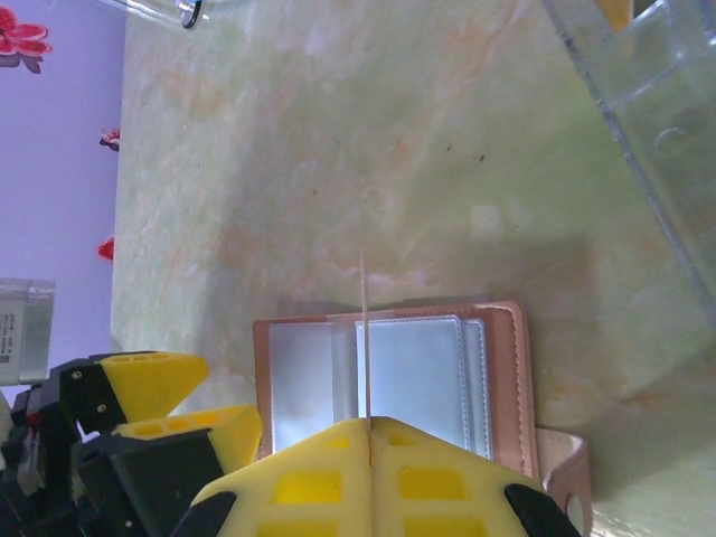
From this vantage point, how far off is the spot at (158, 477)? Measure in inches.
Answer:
Roughly 6.6 inches from the viewpoint.
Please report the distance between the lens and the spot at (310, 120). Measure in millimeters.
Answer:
Maybe 250 millimeters.
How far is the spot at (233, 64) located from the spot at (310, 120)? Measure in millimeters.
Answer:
The distance is about 132 millimeters.
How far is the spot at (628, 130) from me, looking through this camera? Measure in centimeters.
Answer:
Looks like 12.5 centimeters.
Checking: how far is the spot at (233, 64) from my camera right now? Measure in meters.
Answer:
Around 0.335 meters.
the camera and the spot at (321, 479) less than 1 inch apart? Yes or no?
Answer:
no
